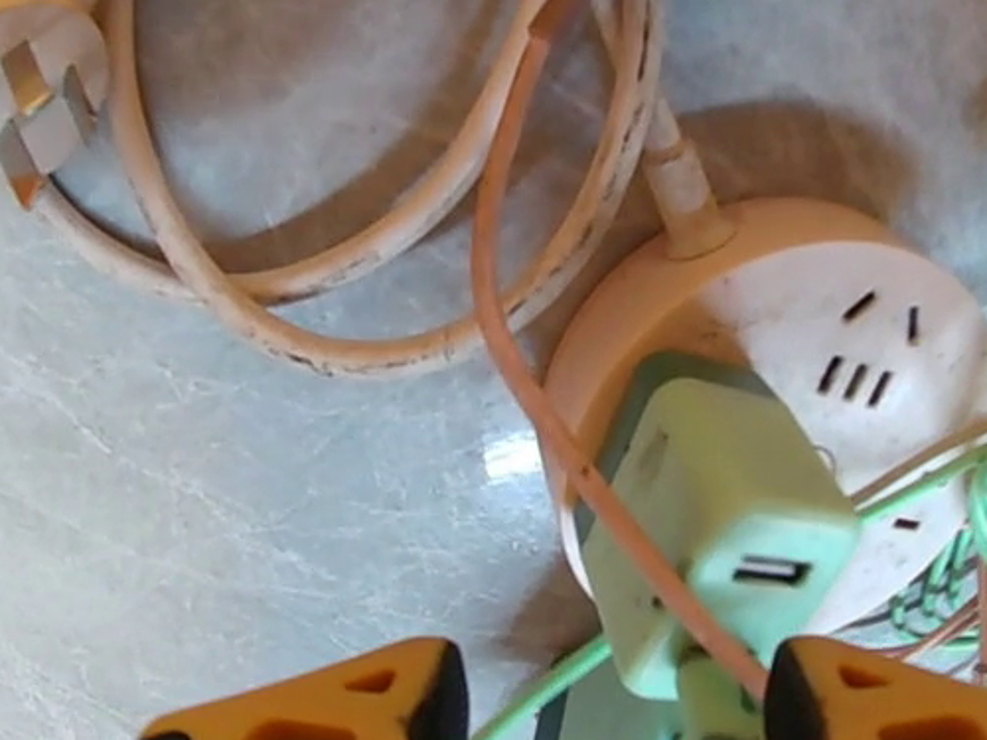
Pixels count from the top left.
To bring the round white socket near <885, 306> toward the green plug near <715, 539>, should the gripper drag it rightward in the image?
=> no
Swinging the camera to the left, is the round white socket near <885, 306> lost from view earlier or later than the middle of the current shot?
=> earlier
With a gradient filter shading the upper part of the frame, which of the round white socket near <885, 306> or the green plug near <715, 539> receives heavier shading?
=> the round white socket
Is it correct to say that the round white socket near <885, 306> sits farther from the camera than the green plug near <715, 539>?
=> yes
